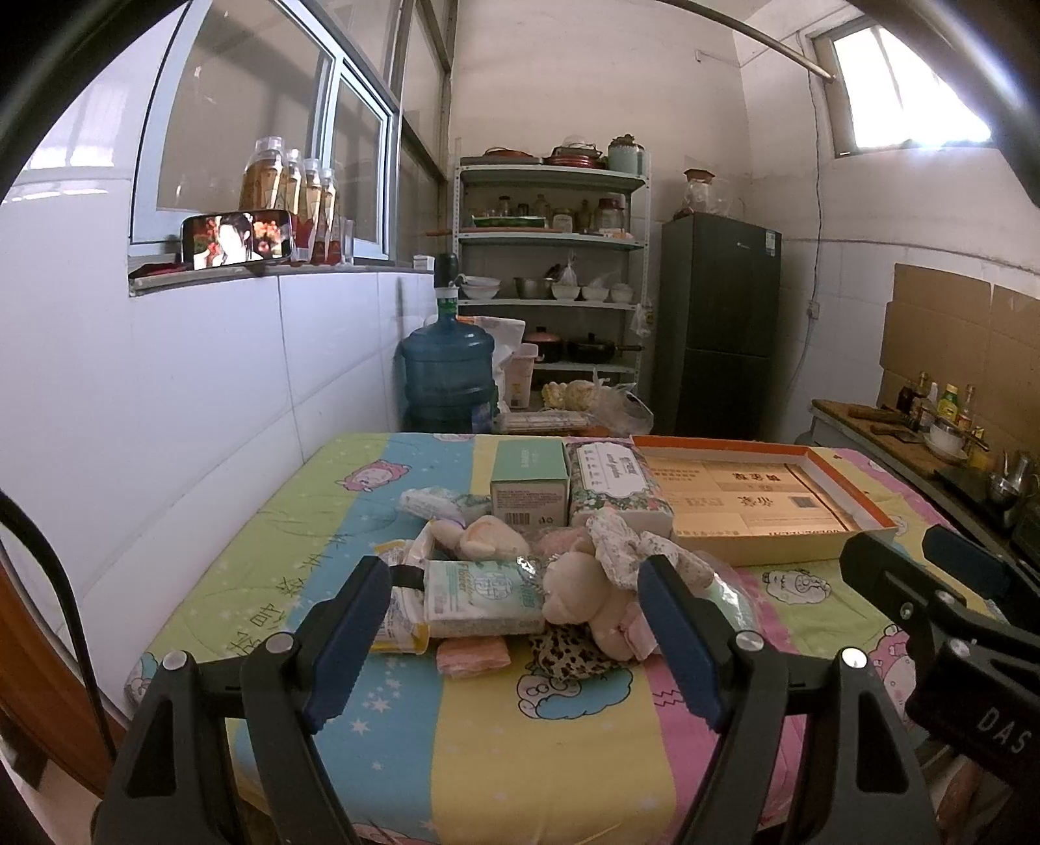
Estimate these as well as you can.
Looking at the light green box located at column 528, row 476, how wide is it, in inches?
Maybe 2.5 in.
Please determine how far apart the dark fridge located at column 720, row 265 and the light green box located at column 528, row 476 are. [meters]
It's about 1.907 m.
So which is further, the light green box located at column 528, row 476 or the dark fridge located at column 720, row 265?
Looks like the dark fridge.
